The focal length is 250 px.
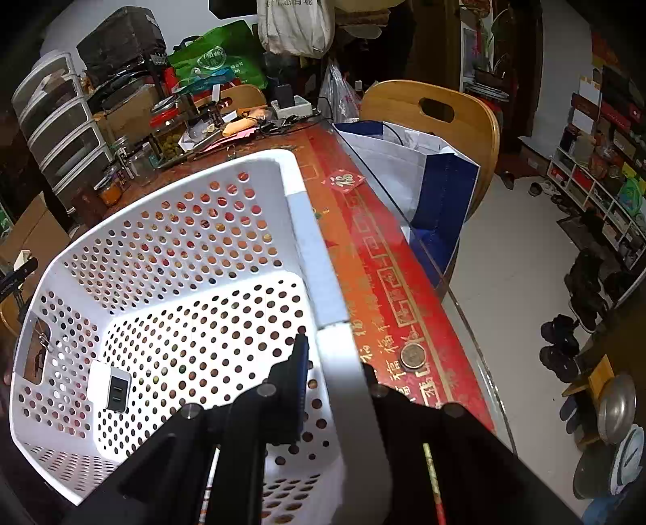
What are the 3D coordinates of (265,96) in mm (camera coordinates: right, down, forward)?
(-247, -804, 869)

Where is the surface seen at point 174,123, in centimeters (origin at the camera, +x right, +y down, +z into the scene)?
(-38.5, -40.5, 47.5)

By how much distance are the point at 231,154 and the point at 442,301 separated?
521 mm

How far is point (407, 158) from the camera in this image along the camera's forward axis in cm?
41.6

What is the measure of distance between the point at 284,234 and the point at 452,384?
18.9 centimetres

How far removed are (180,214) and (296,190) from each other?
11.8cm

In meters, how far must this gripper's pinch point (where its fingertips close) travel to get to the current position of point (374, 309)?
0.100

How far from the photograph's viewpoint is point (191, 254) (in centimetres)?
20.5

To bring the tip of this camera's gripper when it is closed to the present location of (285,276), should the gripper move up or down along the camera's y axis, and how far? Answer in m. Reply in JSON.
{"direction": "up", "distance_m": 0.037}

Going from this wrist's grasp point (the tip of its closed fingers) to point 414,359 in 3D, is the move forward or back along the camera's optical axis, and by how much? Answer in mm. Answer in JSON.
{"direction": "forward", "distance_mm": 54}

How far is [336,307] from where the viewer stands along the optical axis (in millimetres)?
79

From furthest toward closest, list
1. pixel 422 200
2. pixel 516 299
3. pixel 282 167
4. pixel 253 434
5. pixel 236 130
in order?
1. pixel 516 299
2. pixel 236 130
3. pixel 422 200
4. pixel 282 167
5. pixel 253 434

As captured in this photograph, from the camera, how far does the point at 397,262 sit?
0.245 metres

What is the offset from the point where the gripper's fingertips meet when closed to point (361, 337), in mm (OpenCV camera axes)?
(33, 14, 73)

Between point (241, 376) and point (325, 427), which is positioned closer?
point (325, 427)

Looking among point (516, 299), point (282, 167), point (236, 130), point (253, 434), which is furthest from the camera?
point (516, 299)

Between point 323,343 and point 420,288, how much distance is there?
17.7cm

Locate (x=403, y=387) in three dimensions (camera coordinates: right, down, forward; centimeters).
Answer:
(6.5, 8.6, 17.4)

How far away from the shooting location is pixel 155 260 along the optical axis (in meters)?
0.203

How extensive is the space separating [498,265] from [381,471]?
144.3cm

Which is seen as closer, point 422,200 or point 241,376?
point 241,376

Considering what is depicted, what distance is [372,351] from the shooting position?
0.637 ft

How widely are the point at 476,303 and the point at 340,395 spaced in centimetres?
120.4

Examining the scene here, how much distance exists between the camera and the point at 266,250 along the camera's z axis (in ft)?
0.725

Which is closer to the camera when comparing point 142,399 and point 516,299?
point 142,399

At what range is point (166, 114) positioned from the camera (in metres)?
0.450

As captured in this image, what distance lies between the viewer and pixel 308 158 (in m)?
0.411
